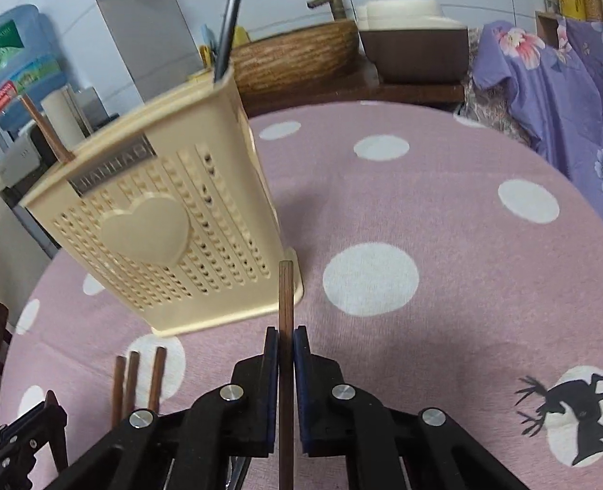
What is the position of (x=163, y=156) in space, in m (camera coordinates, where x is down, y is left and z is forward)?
(-0.041, 0.062, 0.119)

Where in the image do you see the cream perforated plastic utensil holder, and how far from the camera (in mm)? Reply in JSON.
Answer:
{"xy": [170, 235], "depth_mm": 150}

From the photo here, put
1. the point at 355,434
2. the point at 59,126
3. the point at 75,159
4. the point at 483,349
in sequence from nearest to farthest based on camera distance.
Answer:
the point at 355,434 < the point at 75,159 < the point at 483,349 < the point at 59,126

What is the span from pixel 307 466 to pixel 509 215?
0.836 feet

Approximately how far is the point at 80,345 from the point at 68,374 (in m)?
0.036

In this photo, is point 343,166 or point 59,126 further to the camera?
point 59,126

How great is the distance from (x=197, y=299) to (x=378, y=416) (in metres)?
0.161

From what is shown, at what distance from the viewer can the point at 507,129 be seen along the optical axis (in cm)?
48.6

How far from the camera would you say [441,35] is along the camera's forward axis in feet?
1.292

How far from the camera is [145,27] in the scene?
24.93 inches

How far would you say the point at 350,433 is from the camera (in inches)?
2.42

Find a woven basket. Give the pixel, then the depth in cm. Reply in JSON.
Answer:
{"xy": [293, 56], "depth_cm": 54.4}

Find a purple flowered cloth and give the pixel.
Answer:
(589, 109)

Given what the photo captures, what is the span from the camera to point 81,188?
118 mm

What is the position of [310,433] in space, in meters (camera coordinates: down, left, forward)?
(0.046, -0.003, 0.061)

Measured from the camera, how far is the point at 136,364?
0.200m

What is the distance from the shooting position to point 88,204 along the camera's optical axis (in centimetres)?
12.6

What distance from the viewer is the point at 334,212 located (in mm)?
276

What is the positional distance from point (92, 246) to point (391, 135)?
0.362 meters

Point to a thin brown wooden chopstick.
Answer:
(285, 300)

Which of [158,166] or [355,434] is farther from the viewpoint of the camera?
[158,166]
